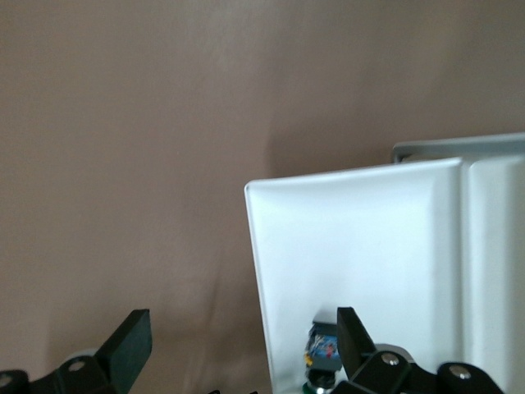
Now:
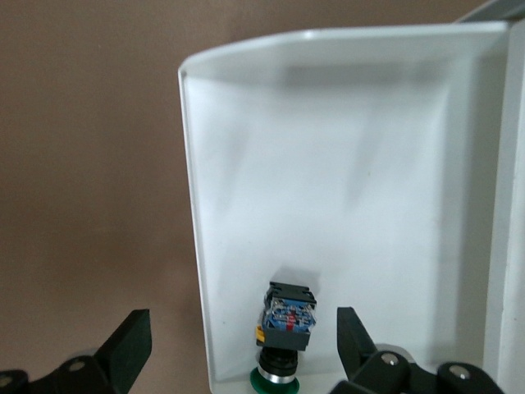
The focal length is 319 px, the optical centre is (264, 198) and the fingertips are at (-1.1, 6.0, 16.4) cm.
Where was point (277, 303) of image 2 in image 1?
[320, 338]
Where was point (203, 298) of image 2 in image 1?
[266, 333]
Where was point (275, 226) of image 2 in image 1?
[314, 283]
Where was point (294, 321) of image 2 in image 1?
[332, 350]
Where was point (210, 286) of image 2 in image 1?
[270, 325]
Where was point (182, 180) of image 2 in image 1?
[246, 252]
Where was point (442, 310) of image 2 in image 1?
[441, 333]
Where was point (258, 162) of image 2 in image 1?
[300, 241]
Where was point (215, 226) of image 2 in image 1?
[272, 284]
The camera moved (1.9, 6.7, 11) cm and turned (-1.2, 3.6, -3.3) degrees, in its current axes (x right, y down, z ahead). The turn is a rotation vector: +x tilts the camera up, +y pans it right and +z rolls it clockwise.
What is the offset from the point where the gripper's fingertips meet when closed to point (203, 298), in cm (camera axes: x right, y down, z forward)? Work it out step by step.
Match in image 1: (266, 333)
Lens distortion: small
With the camera's turn undone = (266, 333) rotated by (1.2, -3.6, 3.3) degrees = (238, 325)
Shift in x = 238 - 203 = 35 px
Pixels from centre = 238 - 264 = -26 px
Depth = (focal length * move right - pixels from centre * move ahead) / shift = (319 * 1.9 - (-26) * 11) / 35 = (606.1 - (-286)) / 35 = 892.1 / 35 = 25.5 cm
Right of the camera = (x - centre x) * depth / focal length = (203 - 264) * 25.5 / 319 = -4.9 cm
Down from the camera = (y - centre y) * depth / focal length = (298 - 198) * 25.5 / 319 = 8.0 cm
From the fingertips = (right, down, depth) - fingertips = (-4.9, 8.0, 25.5) - (-1.1, 6.0, 16.4) = (-3.8, 2.0, 9.1) cm
Would the fingertips close on that exact spot? no
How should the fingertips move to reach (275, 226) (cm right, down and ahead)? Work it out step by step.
Match in image 1: (314, 283)
Lens distortion: small
With the camera's turn undone = (314, 283) rotated by (1.2, -3.6, 3.3) degrees = (289, 277)
Shift in y = 277 - 226 = 51 px
Pixels from centre = 277 - 198 = 79 px
Depth = (focal length * move down - pixels from centre * move ahead) / shift = (319 * 6.7 - 79 * 11) / 51 = (2137.3 - 869) / 51 = 1268.3 / 51 = 24.9 cm
Right of the camera = (x - centre x) * depth / focal length = (275 - 264) * 24.9 / 319 = 0.9 cm
Down from the camera = (y - centre y) * depth / focal length = (226 - 198) * 24.9 / 319 = 2.2 cm
From the fingertips = (right, down, depth) - fingertips = (0.9, 2.2, 24.9) - (-1.1, 6.0, 16.4) = (2.0, -3.8, 8.5) cm
Would the fingertips close on that exact spot? no
